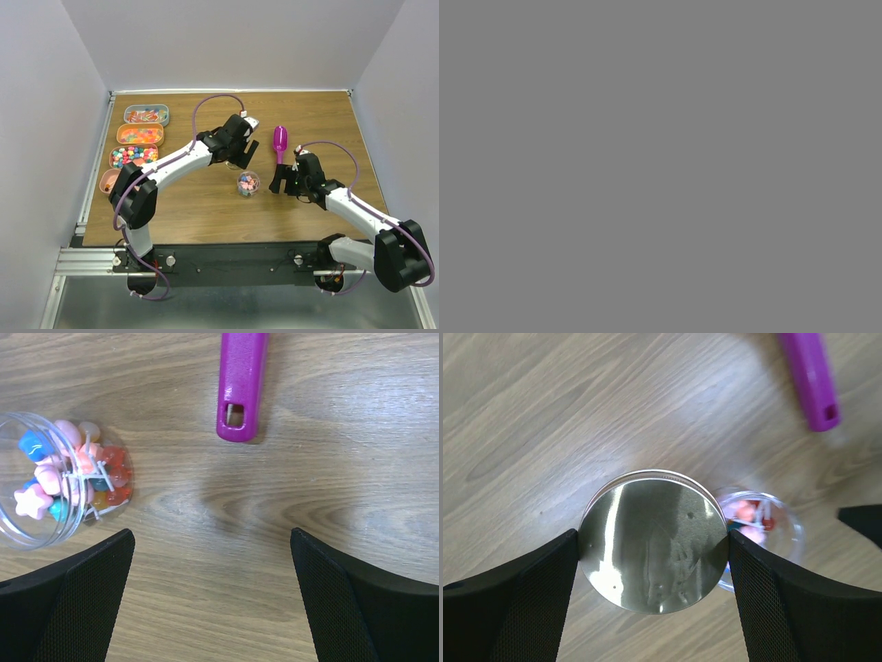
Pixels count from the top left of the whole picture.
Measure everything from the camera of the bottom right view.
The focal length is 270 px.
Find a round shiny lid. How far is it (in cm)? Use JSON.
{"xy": [654, 538], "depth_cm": 14.0}
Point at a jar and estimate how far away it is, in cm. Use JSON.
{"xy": [765, 527], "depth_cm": 24.7}
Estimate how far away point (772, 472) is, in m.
0.26
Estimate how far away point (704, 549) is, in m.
0.14
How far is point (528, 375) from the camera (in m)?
0.24
